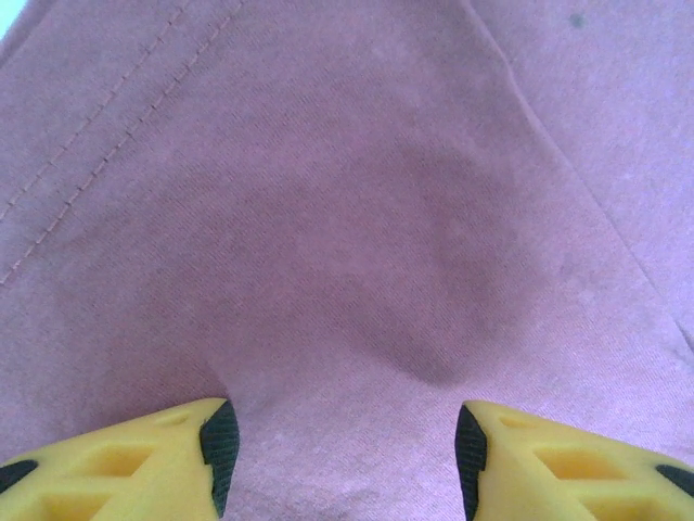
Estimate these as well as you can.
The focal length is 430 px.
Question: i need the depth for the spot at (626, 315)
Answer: 0.118 metres.

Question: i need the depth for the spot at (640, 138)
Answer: 0.109 metres.

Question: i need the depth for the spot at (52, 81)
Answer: 0.074 metres.

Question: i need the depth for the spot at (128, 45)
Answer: 0.076 metres.

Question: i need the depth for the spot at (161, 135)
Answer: 0.080 metres.

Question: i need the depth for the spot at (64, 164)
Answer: 0.077 metres.

